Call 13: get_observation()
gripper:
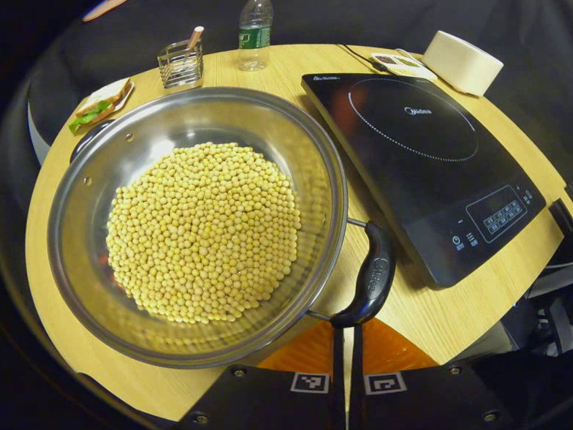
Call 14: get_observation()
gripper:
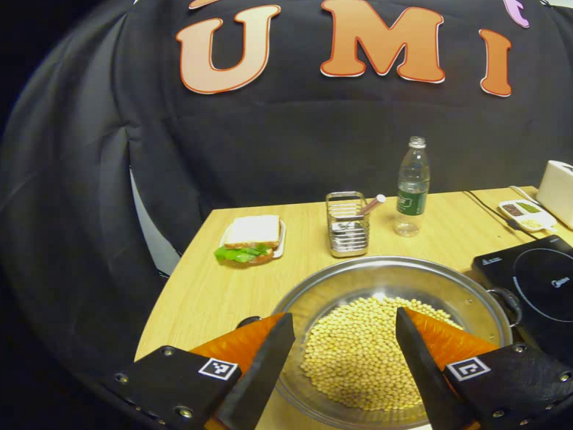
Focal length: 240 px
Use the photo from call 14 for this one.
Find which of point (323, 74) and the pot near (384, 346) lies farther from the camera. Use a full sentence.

Seen from the camera, of point (323, 74) and the pot near (384, 346) the further one is point (323, 74).

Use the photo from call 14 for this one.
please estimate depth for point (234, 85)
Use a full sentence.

The distance from the camera to point (234, 85) is 55 cm.

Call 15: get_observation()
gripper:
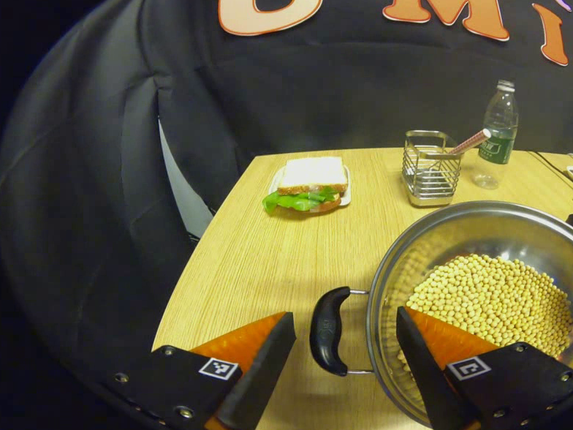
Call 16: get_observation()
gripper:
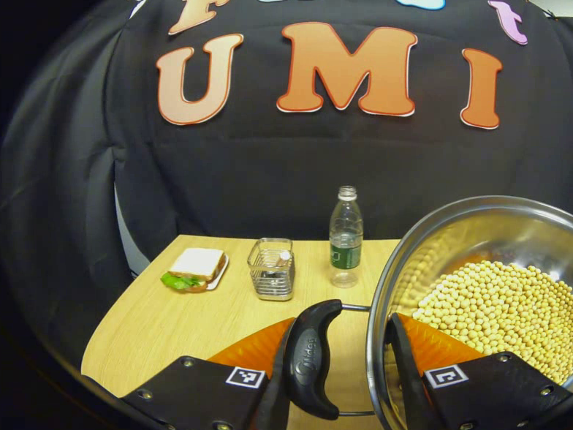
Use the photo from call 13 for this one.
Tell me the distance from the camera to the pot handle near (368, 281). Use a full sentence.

Measured from the camera, the pot handle near (368, 281) is 11 cm away.

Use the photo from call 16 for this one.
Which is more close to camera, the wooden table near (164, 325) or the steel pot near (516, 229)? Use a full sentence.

Measured from the camera, the closer of the wooden table near (164, 325) and the steel pot near (516, 229) is the steel pot.

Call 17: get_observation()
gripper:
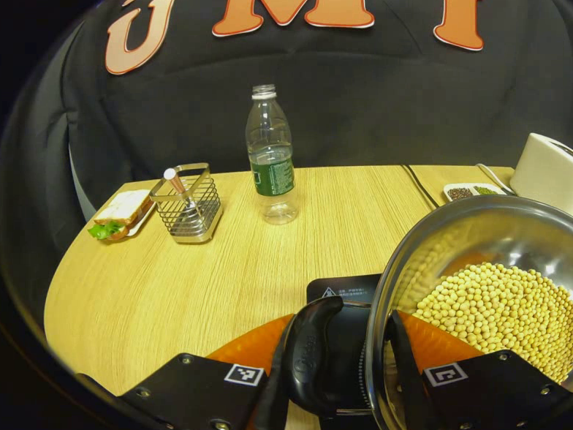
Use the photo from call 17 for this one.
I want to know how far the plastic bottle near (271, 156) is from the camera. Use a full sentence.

The depth of the plastic bottle near (271, 156) is 30 cm.

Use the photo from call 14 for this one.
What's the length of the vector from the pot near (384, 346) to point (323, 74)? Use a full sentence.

distance from the pot near (384, 346) to point (323, 74) is roughly 67 cm

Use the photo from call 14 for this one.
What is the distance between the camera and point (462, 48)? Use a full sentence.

Point (462, 48) sits 37 cm from the camera.

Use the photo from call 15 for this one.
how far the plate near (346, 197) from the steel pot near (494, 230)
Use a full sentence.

The distance of the plate near (346, 197) from the steel pot near (494, 230) is about 21 cm.

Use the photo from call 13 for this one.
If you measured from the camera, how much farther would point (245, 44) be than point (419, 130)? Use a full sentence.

Relative to the camera, point (245, 44) is deeper than point (419, 130) by 10 cm.

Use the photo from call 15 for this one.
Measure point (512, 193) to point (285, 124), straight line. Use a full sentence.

Point (512, 193) and point (285, 124) sit about 57 cm from each other.

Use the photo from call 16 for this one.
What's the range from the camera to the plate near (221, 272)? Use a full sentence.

The plate near (221, 272) lies at roughly 51 cm from the camera.

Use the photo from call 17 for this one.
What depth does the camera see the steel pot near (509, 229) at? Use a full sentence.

The z-distance from the camera to the steel pot near (509, 229) is 15 cm.

